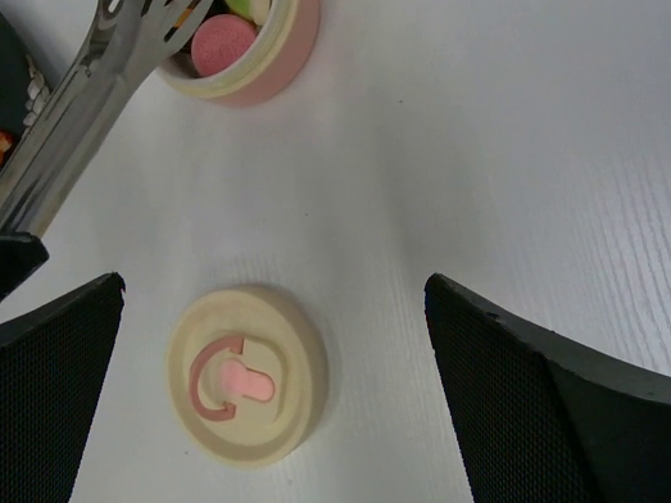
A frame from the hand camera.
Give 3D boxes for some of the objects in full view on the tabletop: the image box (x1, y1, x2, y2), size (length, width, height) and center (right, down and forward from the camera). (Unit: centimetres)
- cream round lid: [168, 286, 327, 468]; [11.5, 11.0, 2.9]; [-6.2, 8.2, 33.1] cm

